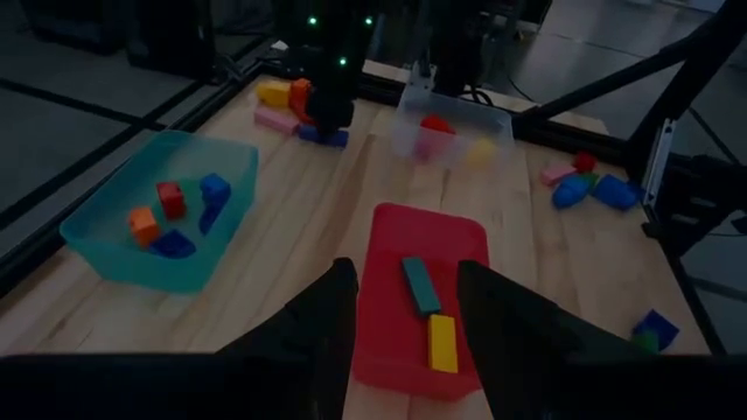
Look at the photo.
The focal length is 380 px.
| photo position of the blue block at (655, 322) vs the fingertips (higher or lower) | lower |
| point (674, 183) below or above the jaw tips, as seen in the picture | above |
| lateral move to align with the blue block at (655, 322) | 302 millimeters right |
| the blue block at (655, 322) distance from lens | 419 millimeters |
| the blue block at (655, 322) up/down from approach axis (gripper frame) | 202 millimeters down |
